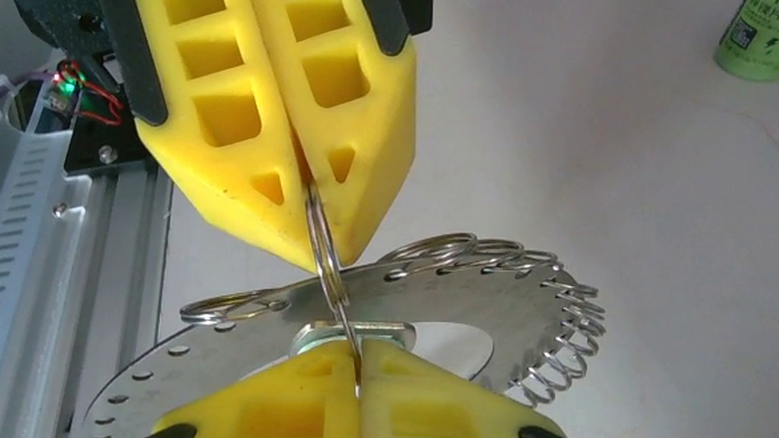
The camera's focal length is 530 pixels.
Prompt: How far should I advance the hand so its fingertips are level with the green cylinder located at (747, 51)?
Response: 30.5 centimetres

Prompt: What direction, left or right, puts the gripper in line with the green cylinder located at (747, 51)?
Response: right

